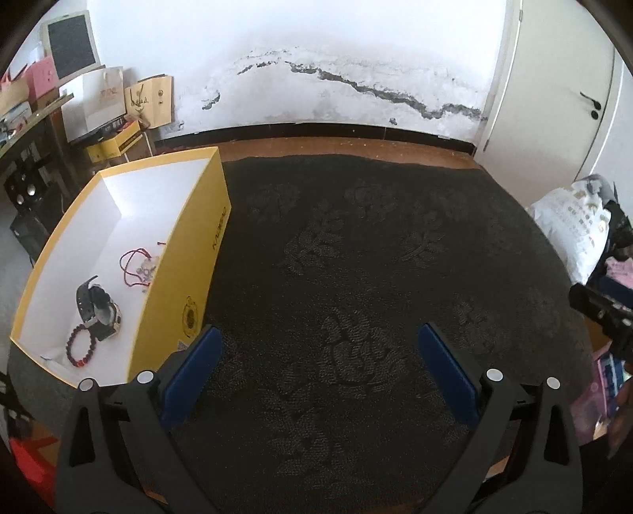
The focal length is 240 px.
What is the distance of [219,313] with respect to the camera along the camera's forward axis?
25.3cm

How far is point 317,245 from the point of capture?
322 millimetres

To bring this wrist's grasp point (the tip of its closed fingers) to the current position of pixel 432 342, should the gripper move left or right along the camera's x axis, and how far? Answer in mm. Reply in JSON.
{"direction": "right", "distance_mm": 51}

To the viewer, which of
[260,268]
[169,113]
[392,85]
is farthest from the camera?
[392,85]

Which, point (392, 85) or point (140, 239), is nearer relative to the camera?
point (140, 239)

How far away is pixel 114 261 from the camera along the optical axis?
282mm

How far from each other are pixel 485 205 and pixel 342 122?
1314 mm

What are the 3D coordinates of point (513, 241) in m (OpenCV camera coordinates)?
(0.378, -0.029, 0.355)

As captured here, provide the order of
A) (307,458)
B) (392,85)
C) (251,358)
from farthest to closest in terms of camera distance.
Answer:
(392,85)
(251,358)
(307,458)

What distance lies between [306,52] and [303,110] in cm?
40.6

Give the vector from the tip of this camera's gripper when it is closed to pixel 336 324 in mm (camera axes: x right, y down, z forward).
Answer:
(21, 38, 123)

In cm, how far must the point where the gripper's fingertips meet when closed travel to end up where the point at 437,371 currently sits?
6.9

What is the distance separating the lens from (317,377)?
0.710ft

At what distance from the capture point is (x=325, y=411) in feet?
0.640

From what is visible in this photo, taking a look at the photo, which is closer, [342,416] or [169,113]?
[342,416]

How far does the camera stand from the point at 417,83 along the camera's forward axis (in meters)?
1.216

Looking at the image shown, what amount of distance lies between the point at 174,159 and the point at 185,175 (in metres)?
0.031

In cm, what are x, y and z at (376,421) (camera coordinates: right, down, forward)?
(5.6, 15.8, 18.8)

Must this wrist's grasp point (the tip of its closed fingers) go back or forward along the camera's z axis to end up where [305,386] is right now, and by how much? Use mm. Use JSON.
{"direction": "forward", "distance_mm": 80}

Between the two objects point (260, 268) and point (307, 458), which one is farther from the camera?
point (260, 268)

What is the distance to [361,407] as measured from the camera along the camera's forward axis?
0.198 meters

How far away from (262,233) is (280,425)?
9.56 inches

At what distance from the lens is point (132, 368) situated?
0.111 metres

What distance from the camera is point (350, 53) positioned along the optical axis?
1070mm

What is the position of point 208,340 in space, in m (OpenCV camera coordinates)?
(-0.050, 0.038, 0.098)

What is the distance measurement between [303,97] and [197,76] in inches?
27.91

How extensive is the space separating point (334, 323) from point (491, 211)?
40.7cm
